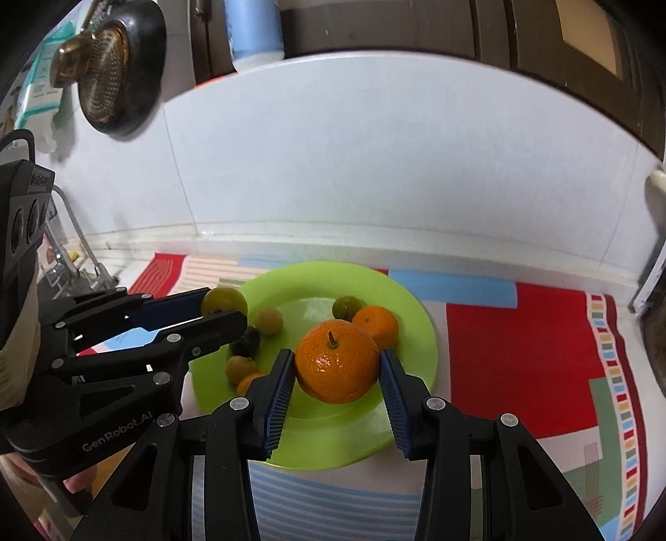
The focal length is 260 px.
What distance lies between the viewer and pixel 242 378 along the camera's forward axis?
0.182m

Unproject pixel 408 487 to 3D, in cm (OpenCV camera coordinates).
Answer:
(5.0, 14.1, 13.3)

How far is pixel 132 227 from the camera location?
36.1 centimetres

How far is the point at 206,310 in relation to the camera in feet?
0.473

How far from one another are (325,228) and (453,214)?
0.468 feet

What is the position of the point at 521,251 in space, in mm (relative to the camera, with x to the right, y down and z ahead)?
(215, -41, 240)

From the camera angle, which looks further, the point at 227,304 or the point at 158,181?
the point at 158,181

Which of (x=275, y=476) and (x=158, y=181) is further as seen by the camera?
(x=158, y=181)

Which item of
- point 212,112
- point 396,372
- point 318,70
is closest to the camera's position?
point 396,372

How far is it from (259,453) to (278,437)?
1.4cm

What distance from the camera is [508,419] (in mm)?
62

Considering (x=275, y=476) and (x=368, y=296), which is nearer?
(x=275, y=476)

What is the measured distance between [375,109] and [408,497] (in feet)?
1.026

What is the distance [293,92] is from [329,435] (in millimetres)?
293

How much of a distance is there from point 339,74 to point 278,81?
0.059 metres

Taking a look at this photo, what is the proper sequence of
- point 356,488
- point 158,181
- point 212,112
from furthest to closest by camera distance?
point 158,181 > point 212,112 > point 356,488

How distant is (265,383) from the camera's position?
0.089m

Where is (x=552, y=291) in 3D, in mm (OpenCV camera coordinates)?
(269, 6, 235)

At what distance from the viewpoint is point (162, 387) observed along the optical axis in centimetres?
7.1

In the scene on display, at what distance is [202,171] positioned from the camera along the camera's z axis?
0.265m

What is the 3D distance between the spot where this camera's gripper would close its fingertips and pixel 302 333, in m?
0.116

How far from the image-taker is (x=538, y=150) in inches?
6.55

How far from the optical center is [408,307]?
0.774 feet

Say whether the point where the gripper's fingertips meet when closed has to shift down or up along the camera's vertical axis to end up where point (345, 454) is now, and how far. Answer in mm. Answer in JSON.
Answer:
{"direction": "down", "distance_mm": 75}

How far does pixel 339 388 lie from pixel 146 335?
28.0 centimetres

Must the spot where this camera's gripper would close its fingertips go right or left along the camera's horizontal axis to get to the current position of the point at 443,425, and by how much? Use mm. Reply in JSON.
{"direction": "right", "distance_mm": 31}

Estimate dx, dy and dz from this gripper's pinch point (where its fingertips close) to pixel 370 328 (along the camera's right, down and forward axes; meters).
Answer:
(0.026, -0.003, 0.072)
